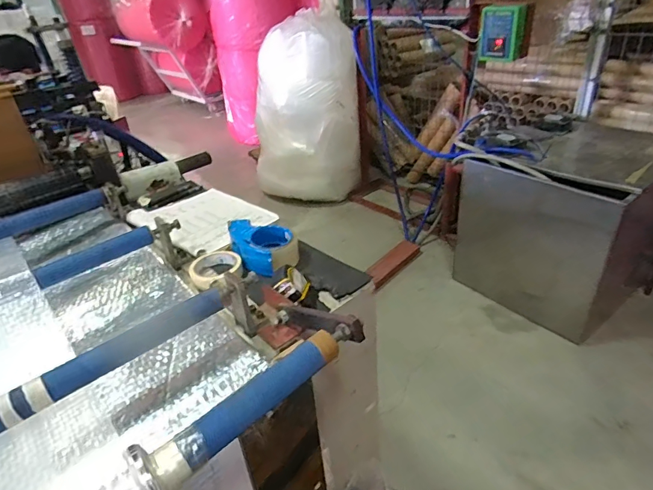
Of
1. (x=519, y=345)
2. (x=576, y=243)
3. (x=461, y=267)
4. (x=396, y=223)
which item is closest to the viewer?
(x=576, y=243)

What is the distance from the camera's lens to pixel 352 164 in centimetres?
262.6

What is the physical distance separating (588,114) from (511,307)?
0.97 meters

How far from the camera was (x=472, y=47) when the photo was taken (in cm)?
183.1

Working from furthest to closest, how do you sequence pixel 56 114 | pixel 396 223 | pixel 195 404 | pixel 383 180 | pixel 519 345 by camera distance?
1. pixel 383 180
2. pixel 396 223
3. pixel 519 345
4. pixel 56 114
5. pixel 195 404

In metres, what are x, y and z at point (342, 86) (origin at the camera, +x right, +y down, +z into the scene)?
(0.088, -0.863, 2.332)

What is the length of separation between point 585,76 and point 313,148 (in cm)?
134.3

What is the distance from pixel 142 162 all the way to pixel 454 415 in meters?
1.25

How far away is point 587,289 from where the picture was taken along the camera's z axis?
1.46 meters

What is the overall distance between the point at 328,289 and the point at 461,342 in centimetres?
116.9

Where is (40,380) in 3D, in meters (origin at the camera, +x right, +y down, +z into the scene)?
(-0.323, 0.154, 0.488)

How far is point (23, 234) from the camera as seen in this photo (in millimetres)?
978

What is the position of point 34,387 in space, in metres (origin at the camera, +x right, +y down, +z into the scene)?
(-0.327, 0.160, 0.484)

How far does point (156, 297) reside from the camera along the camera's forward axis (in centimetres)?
74.7

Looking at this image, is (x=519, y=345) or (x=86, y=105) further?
(x=519, y=345)

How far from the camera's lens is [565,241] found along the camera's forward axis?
4.642ft

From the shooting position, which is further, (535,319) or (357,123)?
(357,123)

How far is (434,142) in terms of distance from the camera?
2.56m

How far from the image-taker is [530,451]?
1.23 m

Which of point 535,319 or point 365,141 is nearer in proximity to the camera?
point 535,319

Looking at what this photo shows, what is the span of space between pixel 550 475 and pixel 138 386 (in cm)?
115.6

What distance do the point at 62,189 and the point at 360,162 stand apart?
6.299ft

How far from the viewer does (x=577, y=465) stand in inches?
45.86
